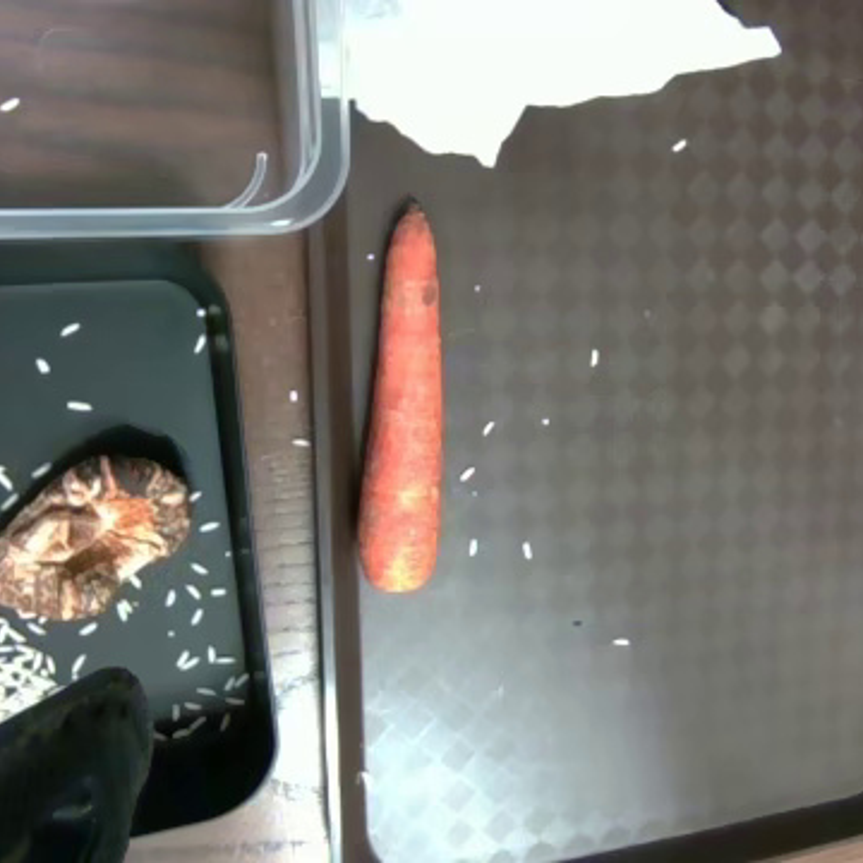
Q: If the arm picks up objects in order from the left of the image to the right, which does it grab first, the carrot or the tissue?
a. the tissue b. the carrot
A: b.
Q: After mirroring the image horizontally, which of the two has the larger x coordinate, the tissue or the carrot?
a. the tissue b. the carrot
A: b.
